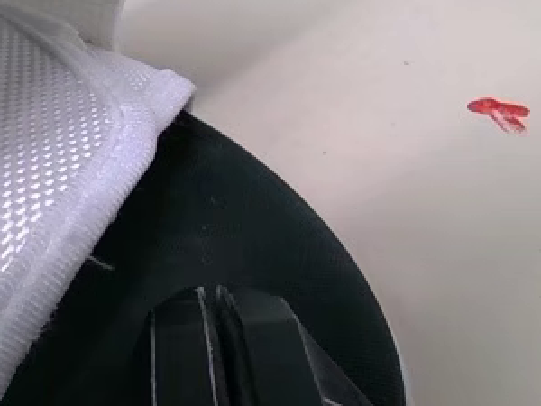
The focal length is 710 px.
Q1. I need to know which of the spot at <174, 374> and the spot at <392, 49> is farther from the camera.
A1. the spot at <392, 49>

Q2. Depth to the spot at <363, 287>, please. In cm, please.
A2. 11.8 cm

Q3. What's the distance to the spot at <462, 78> from the camera position? In cm, please.
A3. 18.3 cm

Q4. Is the spot at <293, 15> nearer to the point the photo was taken from than the spot at <11, 349>? True or false?
A4. false

Q5. How much is the distance from the spot at <174, 374> to the spot at <467, 201>? In cm, please.
A5. 9.9 cm

Q6. Give me the direct distance from the spot at <462, 78> to the spot at <363, 287>. In cm, please.
A6. 8.4 cm

